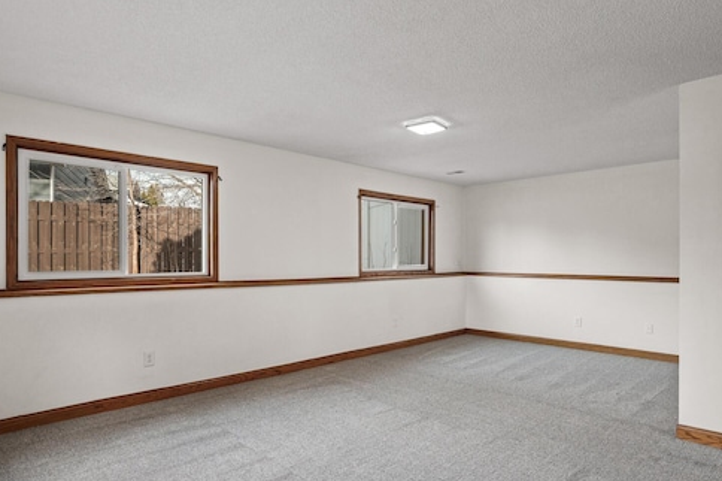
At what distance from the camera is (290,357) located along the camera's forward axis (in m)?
4.73

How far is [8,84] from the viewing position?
2.96 meters

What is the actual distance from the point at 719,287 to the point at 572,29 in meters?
1.86

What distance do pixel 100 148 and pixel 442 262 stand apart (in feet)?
15.8

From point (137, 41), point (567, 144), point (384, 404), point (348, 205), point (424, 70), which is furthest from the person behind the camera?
point (348, 205)

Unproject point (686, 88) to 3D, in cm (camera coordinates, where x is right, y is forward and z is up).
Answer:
(207, 315, 96)

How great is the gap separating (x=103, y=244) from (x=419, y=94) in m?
2.70

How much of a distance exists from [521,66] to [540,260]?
4211mm

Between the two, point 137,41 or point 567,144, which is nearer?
point 137,41

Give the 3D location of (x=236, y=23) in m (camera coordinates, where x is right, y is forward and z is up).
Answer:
(-0.60, 2.27, 1.04)

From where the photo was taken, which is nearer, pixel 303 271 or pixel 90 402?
pixel 90 402

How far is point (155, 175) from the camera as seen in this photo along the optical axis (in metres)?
3.98

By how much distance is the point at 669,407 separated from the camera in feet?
12.4

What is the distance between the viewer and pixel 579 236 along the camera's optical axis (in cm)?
624

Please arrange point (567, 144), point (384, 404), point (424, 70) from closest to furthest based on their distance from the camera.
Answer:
point (424, 70)
point (384, 404)
point (567, 144)

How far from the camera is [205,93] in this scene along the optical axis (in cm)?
319

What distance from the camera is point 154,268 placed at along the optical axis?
3986 mm

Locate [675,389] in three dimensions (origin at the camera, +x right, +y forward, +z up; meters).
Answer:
(2.76, 4.27, -1.32)

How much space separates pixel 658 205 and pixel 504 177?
5.89ft

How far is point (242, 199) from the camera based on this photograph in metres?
4.49

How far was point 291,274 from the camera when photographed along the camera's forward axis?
4.91m

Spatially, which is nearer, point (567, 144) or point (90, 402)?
point (90, 402)

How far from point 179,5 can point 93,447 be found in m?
2.55
